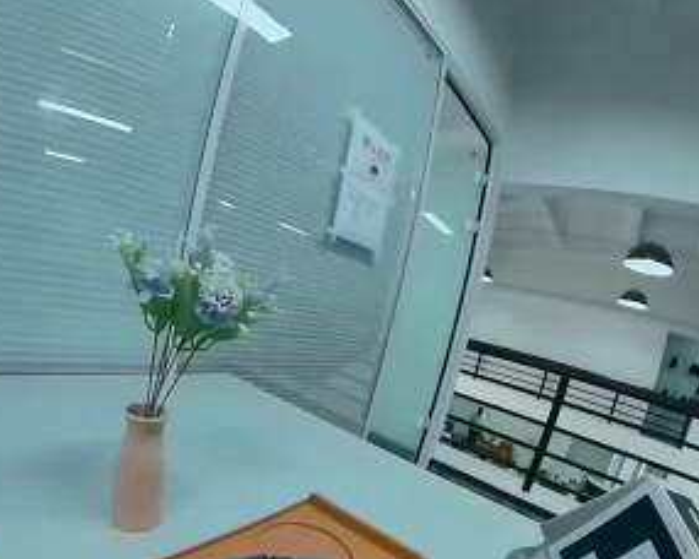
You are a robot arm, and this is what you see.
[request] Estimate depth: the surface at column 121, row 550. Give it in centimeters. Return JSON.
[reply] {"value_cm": 24.4}
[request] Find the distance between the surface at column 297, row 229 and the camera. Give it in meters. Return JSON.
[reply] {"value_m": 1.259}
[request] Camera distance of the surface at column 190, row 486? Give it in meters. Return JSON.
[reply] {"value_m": 0.393}
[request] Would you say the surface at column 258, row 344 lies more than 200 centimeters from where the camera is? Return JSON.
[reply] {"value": false}
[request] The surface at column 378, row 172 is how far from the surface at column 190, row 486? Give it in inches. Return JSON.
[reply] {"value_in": 56.1}
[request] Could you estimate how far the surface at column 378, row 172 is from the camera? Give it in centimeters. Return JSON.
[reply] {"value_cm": 158.5}
